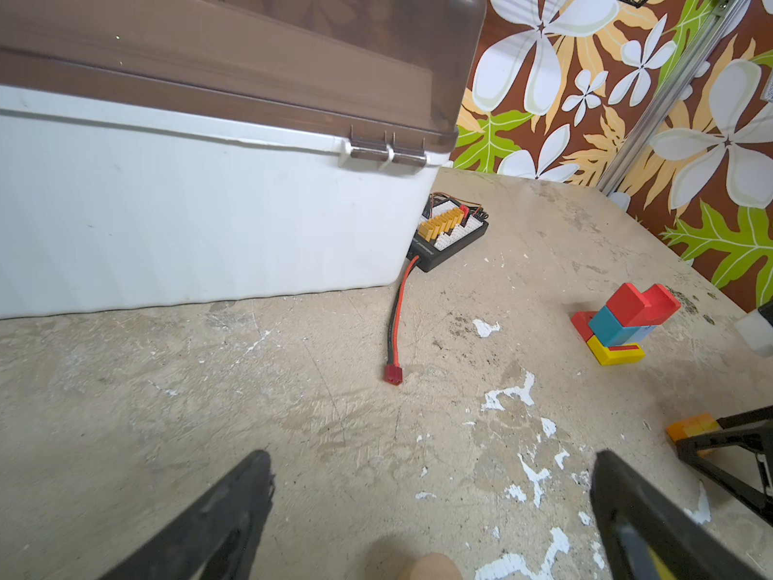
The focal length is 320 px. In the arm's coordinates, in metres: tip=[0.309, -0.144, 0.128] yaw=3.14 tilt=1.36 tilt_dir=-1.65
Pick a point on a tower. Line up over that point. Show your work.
Tower: at (622, 320)
Where the gripper would land: (358, 575)
Error right in the picture ≈ 0.221 m
Error up in the picture ≈ 0.182 m
Picture right, in the arm's axes = (cos(yaw), sin(yaw)) = (cos(3.14), sin(3.14)) = (-1.000, 0.002)
Picture up, in the arm's axes = (-sin(yaw), cos(yaw)) = (-0.002, -1.000)
Move = error right × picture right + error up × picture up = 0.221 × (-1.000, 0.002) + 0.182 × (-0.002, -1.000) = (-0.221, -0.182) m
Target = tip + move = (0.309, -0.144) + (-0.221, -0.182) = (0.088, -0.326) m
Distance to move = √((-0.221)² + (-0.182)²) = 0.286 m
Lined up before the move (within 0.02 m)? 0.286 ≥ 0.02, so no
